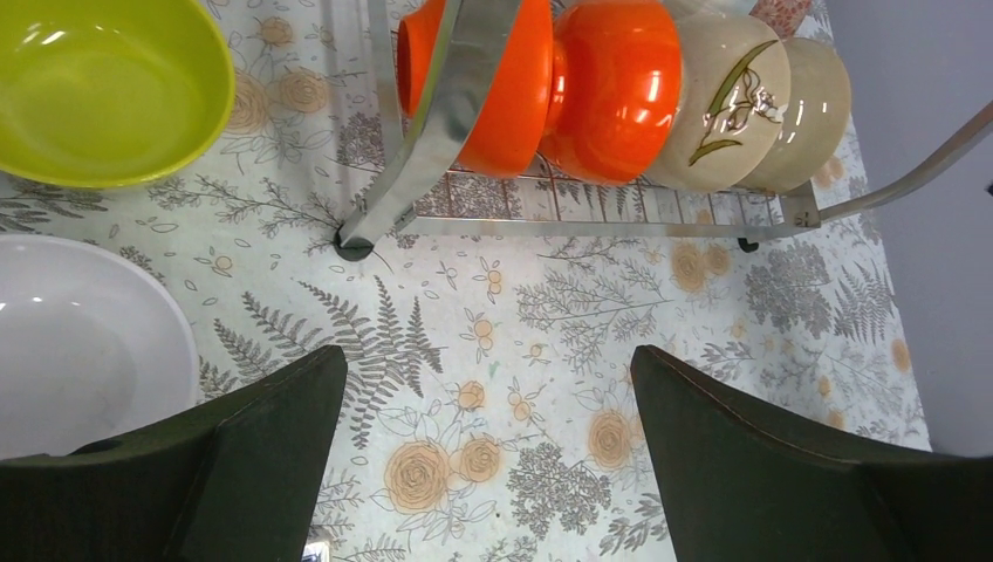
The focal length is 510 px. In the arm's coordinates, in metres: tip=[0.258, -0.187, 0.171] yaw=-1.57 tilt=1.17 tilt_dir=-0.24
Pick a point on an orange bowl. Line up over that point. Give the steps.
Orange bowl: pixel (618, 57)
Spot straight below the gripper: (353, 377)
Error right in the image ≈ 0.089 m
Error up in the image ≈ 0.157 m
Image right, in the arm's axes = (cos(yaw), sin(yaw)) = (cos(-1.57), sin(-1.57)) = (0.001, -1.000)
Image up, in the arm's axes = (-sin(yaw), cos(yaw)) = (1.000, 0.001)
Move = error right × image right + error up × image up = 0.089 × (0.001, -1.000) + 0.157 × (1.000, 0.001) = (0.157, -0.089) m
Goal = tip + move = (0.258, -0.187) + (0.157, -0.089) = (0.415, -0.276) m
Distance to move = √(0.157² + (-0.089)²) = 0.180 m
Lined up before moving (within 0.02 m)? 0.180 ≥ 0.02, so no
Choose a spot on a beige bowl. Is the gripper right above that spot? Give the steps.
Beige bowl: pixel (815, 120)
Spot straight below the gripper: (353, 377)
Error right in the image ≈ 0.254 m
Error up in the image ≈ 0.168 m
Image right, in the arm's axes = (cos(yaw), sin(yaw)) = (cos(-1.57), sin(-1.57)) = (0.001, -1.000)
Image up, in the arm's axes = (-sin(yaw), cos(yaw)) = (1.000, 0.001)
Move = error right × image right + error up × image up = 0.254 × (0.001, -1.000) + 0.168 × (1.000, 0.001) = (0.168, -0.254) m
Goal = tip + move = (0.258, -0.187) + (0.168, -0.254) = (0.426, -0.441) m
Distance to move = √(0.168² + (-0.254)²) = 0.305 m
Lined up (within 0.02 m)? 0.305 ≥ 0.02, so no
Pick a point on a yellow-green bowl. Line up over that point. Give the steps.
Yellow-green bowl: pixel (115, 64)
Spot straight below the gripper: (353, 377)
Error right in the image ≈ -0.131 m
Error up in the image ≈ 0.147 m
Image right, in the arm's axes = (cos(yaw), sin(yaw)) = (cos(-1.57), sin(-1.57)) = (0.001, -1.000)
Image up, in the arm's axes = (-sin(yaw), cos(yaw)) = (1.000, 0.001)
Move = error right × image right + error up × image up = -0.131 × (0.001, -1.000) + 0.147 × (1.000, 0.001) = (0.147, 0.131) m
Goal = tip + move = (0.258, -0.187) + (0.147, 0.131) = (0.405, -0.056) m
Distance to move = √(0.147² + 0.131²) = 0.197 m
Lined up before moving (within 0.02 m)? 0.197 ≥ 0.02, so no
